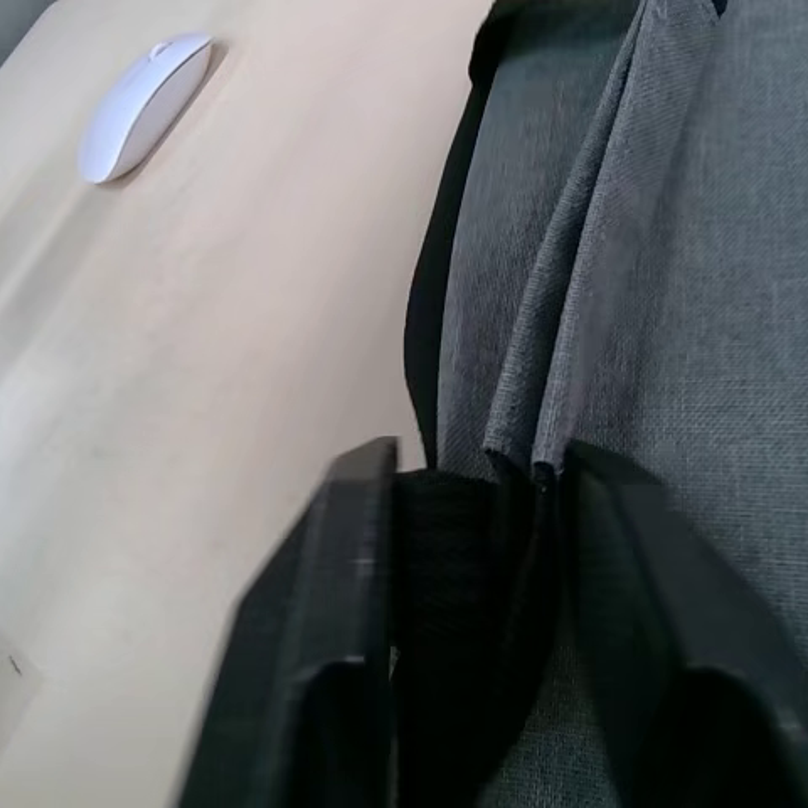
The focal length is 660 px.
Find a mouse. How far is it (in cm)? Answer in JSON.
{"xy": [154, 91], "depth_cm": 36.1}
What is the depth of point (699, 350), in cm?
10.3
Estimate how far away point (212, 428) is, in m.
0.227
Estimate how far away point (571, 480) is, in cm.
8.7
